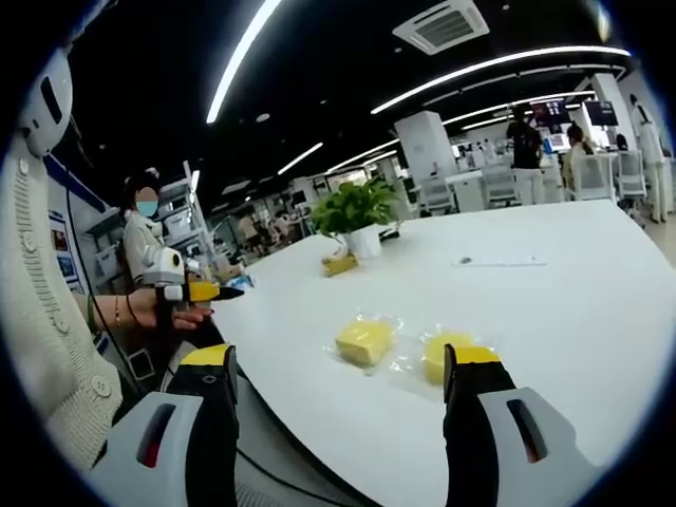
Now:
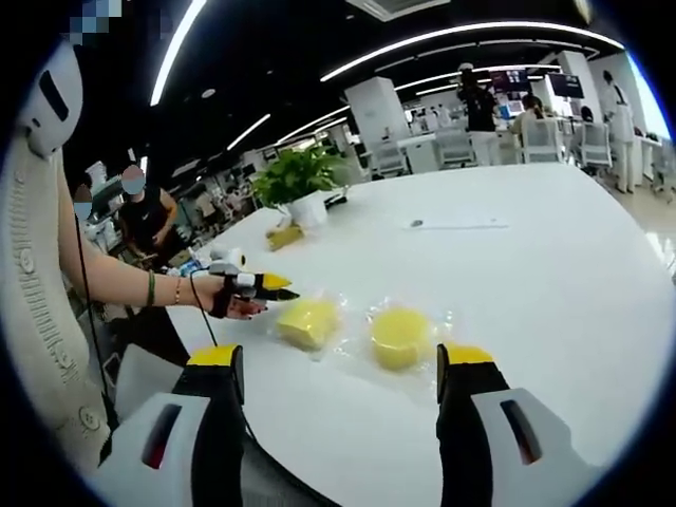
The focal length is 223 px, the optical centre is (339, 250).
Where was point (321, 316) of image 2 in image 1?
[377, 337]
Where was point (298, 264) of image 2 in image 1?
[353, 291]
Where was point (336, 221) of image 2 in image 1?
[389, 254]
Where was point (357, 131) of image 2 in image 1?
[406, 165]
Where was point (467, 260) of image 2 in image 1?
[509, 294]
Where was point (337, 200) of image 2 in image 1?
[390, 234]
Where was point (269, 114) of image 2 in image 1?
[322, 143]
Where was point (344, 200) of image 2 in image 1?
[397, 234]
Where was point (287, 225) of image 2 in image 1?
[344, 254]
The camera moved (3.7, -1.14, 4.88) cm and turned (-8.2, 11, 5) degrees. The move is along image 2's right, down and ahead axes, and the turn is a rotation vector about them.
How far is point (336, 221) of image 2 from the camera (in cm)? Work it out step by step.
In image 1: (389, 254)
Lens distortion: small
Without the rotation = (389, 254) rotated by (8.2, -11, -5) degrees = (344, 220)
Disparity in x = 344 - 336 = 8 px, too small to triangulate
Estimated depth: about 84.9 cm
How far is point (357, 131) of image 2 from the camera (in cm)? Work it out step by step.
In image 1: (406, 165)
Lens distortion: too large to triangulate
Estimated depth: about 504.2 cm
